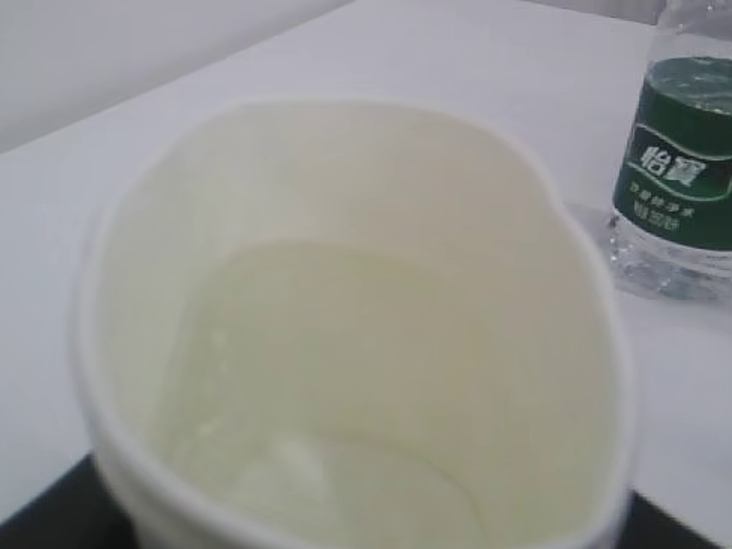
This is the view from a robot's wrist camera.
Are the camera and the point at (77,446) separated by more than 0.1 m? Format: JSON
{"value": true}
depth of the point at (729,23)
Answer in m. Format: JSON
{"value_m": 0.25}
For this image, determine the depth of the point at (725,138). Answer in m. Format: JSON
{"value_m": 0.25}
How far is the point at (14,29) from the point at (729,23) (m)? Format: JSON
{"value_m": 0.31}
